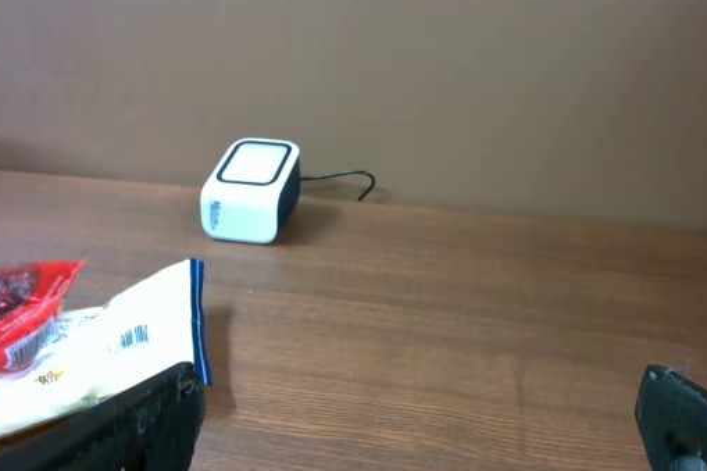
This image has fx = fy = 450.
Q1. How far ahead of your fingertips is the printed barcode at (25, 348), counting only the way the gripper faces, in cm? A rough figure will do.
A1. 15 cm

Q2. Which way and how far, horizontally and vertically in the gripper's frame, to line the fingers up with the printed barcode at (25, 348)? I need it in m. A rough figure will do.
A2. left: 0.25 m, down: 0.12 m

